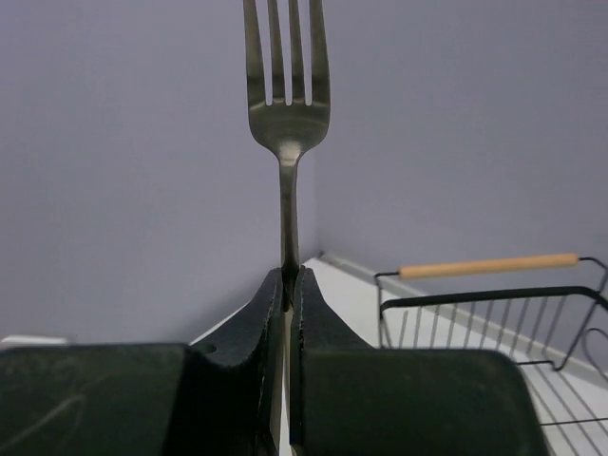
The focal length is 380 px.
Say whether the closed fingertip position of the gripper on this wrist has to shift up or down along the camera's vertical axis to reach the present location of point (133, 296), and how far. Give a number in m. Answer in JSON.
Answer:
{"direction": "down", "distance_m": 0.085}

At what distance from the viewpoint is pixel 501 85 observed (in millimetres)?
501

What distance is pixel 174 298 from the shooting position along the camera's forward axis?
64.8 cm

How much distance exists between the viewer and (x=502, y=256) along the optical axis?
1.975 ft

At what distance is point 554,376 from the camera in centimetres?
55.6

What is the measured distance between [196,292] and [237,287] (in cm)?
9.8

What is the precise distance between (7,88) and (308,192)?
539 mm

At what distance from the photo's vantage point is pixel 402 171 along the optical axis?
0.67 m

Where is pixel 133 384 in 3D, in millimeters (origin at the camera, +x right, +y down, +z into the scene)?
(-15, 13, 32)

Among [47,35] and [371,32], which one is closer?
[47,35]

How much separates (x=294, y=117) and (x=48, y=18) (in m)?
0.45

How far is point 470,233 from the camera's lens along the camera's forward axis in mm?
623

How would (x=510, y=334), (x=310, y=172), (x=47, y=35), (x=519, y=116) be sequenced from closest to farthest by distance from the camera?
(x=47, y=35), (x=519, y=116), (x=510, y=334), (x=310, y=172)

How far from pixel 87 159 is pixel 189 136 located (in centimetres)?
15.0

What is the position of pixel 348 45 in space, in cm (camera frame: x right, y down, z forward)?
(7.2, -31.5, 63.3)

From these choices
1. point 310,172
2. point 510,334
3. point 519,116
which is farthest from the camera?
point 310,172

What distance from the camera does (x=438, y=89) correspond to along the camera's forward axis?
561 millimetres

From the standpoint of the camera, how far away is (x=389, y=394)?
31 mm

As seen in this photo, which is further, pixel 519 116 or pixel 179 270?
pixel 179 270

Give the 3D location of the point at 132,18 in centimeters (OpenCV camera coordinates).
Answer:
(-22.1, -27.0, 47.3)

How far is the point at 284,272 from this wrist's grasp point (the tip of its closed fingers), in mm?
13

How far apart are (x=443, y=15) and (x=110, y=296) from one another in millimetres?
628

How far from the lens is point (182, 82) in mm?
544

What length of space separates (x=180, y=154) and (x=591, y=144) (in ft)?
1.84

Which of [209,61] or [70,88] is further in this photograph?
[209,61]

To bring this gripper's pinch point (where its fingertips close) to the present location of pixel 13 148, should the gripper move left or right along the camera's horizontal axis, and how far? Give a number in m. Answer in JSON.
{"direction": "left", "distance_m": 0.328}

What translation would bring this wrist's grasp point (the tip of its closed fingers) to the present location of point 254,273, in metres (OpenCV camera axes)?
(-0.102, 0.069, 0.628)
